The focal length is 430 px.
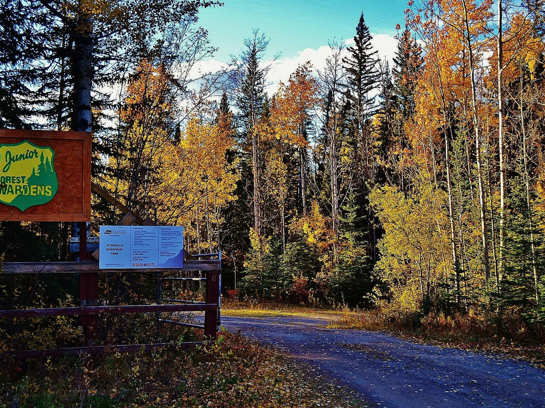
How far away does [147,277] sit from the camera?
10.2m

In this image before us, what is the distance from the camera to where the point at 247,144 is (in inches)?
1367

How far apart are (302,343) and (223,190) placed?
1930cm

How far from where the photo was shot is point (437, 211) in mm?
17609

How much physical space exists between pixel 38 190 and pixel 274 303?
20.0 metres

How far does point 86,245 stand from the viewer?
824cm

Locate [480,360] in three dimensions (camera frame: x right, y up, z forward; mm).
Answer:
(4790, -3603, 10008)

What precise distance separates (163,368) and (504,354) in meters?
8.21

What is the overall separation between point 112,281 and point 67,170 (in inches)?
102

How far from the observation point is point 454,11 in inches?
622

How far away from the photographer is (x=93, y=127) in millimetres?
10664

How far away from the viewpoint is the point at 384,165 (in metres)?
32.2

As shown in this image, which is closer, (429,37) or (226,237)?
(429,37)

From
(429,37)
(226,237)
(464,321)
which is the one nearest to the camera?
(464,321)

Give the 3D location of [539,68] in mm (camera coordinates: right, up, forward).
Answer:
(13370, 6767, 21750)

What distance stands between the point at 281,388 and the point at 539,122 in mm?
18960

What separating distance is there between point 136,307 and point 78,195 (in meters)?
2.37

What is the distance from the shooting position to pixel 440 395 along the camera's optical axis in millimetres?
7238

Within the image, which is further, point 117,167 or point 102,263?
point 117,167

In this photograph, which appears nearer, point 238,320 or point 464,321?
point 464,321

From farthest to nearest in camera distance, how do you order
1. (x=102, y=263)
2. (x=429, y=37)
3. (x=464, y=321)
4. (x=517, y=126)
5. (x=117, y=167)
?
1. (x=517, y=126)
2. (x=429, y=37)
3. (x=464, y=321)
4. (x=117, y=167)
5. (x=102, y=263)

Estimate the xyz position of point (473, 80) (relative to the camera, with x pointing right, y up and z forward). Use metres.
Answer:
(6.87, 4.23, 14.83)

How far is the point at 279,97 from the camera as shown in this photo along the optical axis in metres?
30.8
